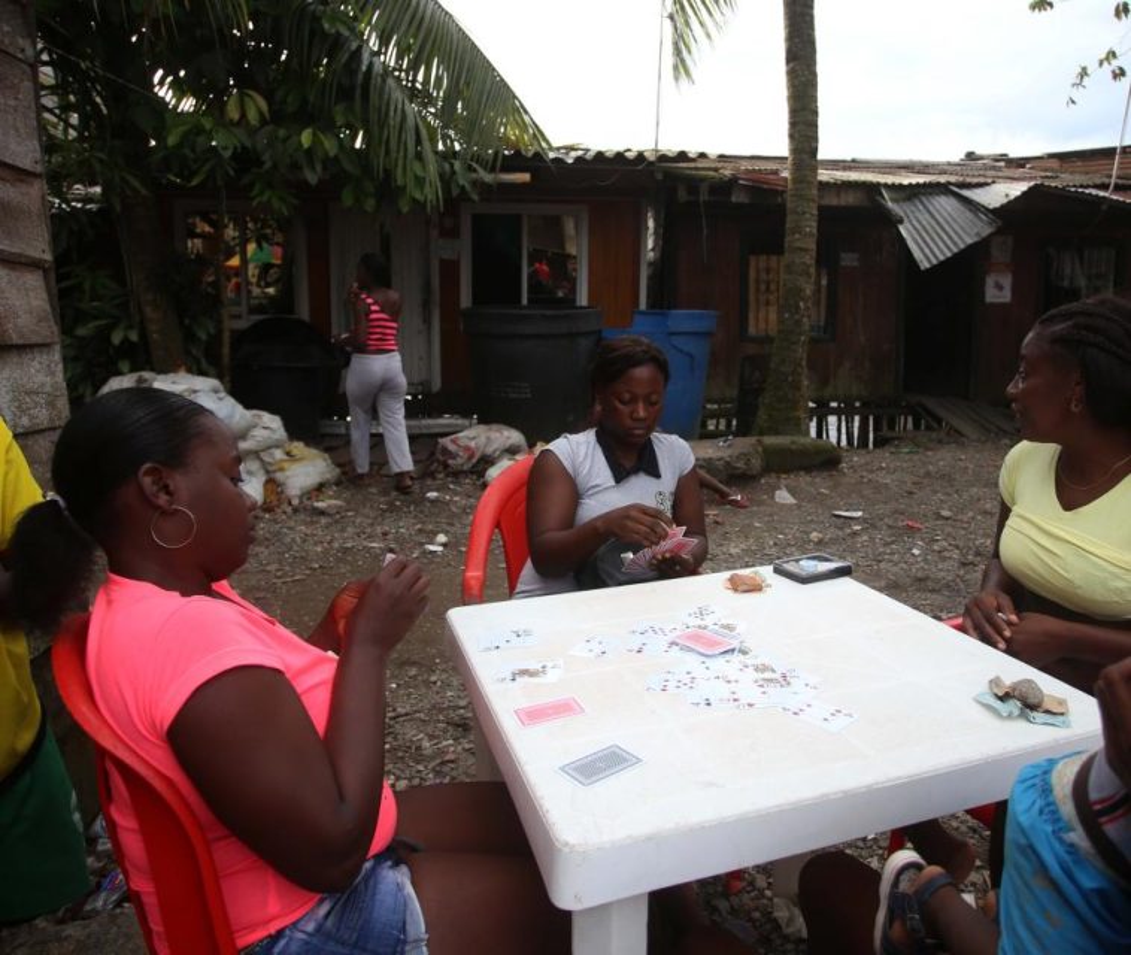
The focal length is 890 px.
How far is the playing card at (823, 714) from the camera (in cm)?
153.5
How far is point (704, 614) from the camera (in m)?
2.039
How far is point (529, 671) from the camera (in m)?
1.726
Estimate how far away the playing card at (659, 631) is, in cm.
194.7
